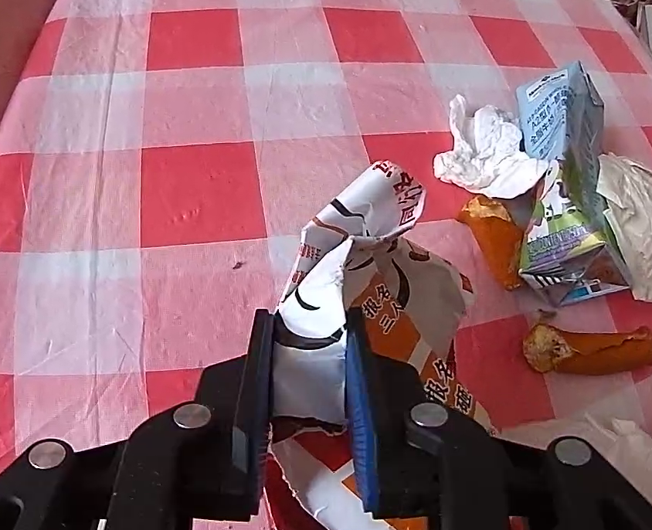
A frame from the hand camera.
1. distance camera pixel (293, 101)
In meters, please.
0.241 metres.
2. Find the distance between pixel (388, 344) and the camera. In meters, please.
0.138 metres.
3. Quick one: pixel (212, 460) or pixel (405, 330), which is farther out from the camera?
Pixel (405, 330).
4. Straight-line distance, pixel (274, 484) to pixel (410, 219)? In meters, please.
0.083 metres.
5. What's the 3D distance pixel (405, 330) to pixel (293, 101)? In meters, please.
0.149 metres.
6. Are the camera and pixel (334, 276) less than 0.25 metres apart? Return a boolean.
True
